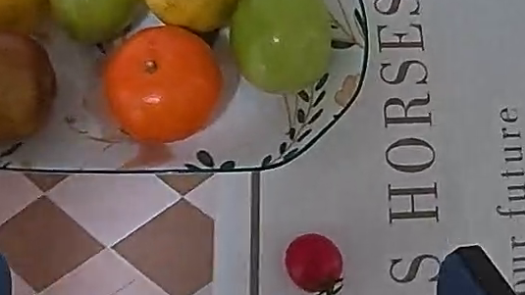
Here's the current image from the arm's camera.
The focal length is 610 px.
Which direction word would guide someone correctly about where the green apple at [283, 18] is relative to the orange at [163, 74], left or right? right
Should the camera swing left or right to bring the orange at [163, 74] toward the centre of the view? left
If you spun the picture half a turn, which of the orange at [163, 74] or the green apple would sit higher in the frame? the orange
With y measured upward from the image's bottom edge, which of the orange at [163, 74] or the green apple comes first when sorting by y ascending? the orange
